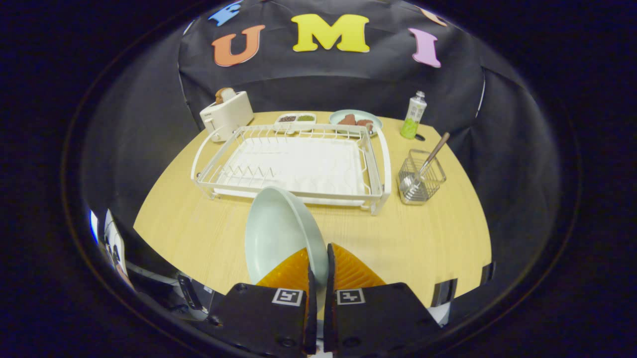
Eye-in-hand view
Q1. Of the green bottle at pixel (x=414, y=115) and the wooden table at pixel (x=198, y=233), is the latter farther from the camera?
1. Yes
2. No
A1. 2. No

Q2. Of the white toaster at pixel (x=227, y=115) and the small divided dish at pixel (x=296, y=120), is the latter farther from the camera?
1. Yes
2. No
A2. 1. Yes

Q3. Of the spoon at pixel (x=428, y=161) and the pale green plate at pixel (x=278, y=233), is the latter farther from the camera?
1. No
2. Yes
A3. 1. No

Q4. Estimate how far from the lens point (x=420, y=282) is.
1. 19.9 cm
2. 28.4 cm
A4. 1. 19.9 cm

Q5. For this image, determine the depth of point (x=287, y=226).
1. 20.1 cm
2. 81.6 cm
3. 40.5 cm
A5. 1. 20.1 cm

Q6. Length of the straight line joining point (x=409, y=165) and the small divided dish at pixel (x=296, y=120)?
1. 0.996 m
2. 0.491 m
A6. 2. 0.491 m

